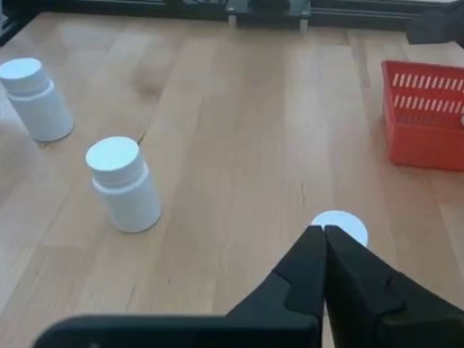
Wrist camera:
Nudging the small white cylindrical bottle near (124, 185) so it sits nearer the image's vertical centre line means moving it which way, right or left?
right
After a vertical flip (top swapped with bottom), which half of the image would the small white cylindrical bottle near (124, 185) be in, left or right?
left
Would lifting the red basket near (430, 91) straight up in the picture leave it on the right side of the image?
yes
